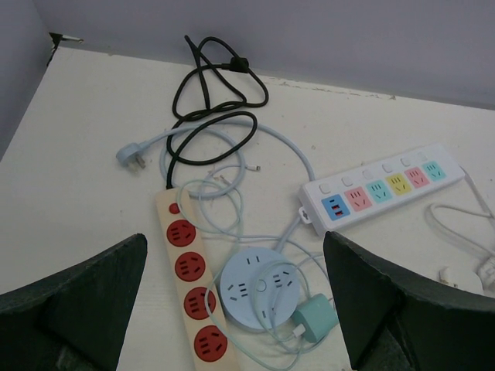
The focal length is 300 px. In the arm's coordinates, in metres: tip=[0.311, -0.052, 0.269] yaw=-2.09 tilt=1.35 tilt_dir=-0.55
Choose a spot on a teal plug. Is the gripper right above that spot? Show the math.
Teal plug: at (315, 313)
Going straight down, the gripper lands at: (215, 304)
Error right in the picture ~ 0.119 m
Error up in the picture ~ -0.008 m
Picture right, in the arm's axes = (cos(yaw), sin(yaw)) = (cos(-2.09), sin(-2.09)) = (-0.496, -0.868)
Picture up, in the arm's axes = (-sin(yaw), cos(yaw)) = (0.868, -0.496)
Move = error right * picture right + error up * picture up = 0.119 * (-0.496, -0.868) + (-0.008) * (0.868, -0.496) = (-0.066, -0.099) m
Goal = tip + move = (0.311, -0.052) + (-0.066, -0.099) = (0.245, -0.151) m
Distance to move = sqrt((-0.066)**2 + (-0.099)**2) = 0.119 m
Lined up (within 0.02 m)? 0.119 >= 0.02, so no
